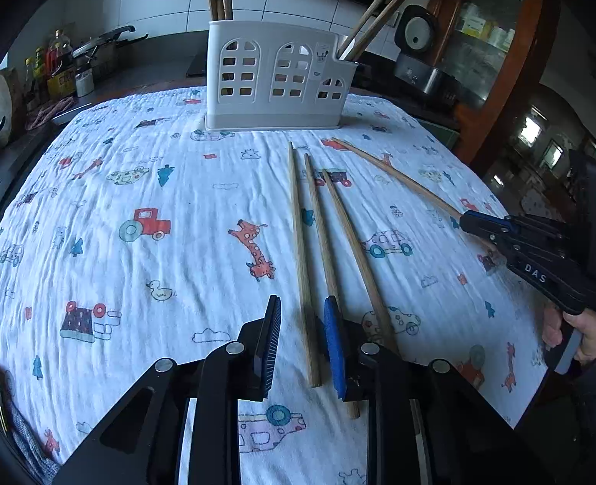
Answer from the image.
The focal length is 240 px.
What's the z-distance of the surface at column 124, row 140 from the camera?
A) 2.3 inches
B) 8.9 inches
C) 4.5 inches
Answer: B
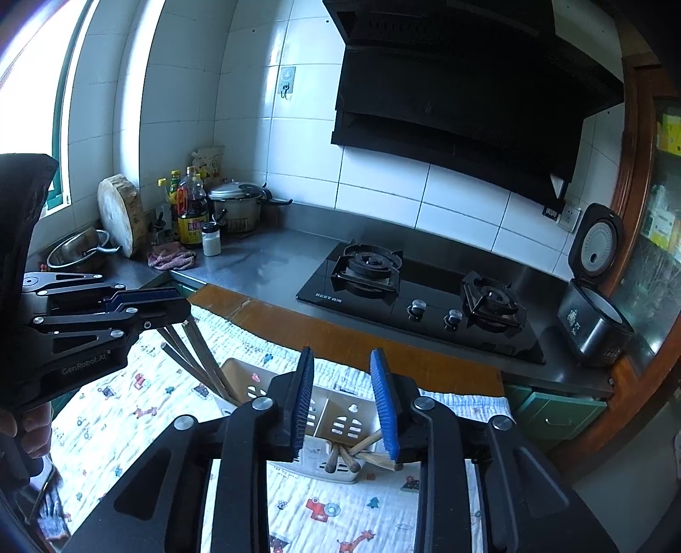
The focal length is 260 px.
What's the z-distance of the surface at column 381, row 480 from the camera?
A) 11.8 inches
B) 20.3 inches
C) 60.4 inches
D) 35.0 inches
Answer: A
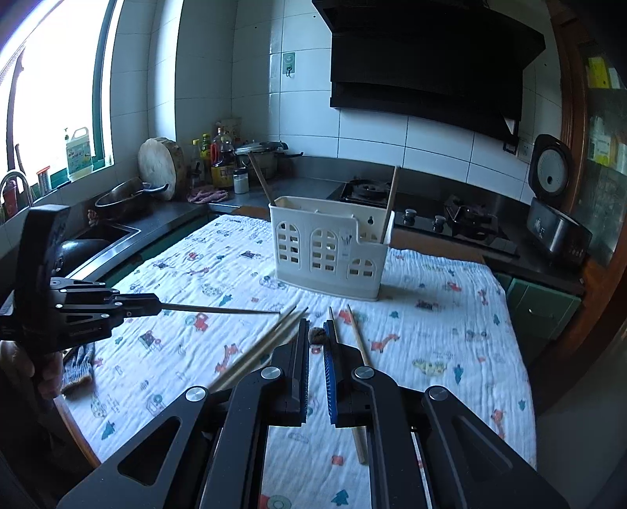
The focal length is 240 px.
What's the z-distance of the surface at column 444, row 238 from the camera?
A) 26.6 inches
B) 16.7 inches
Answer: A
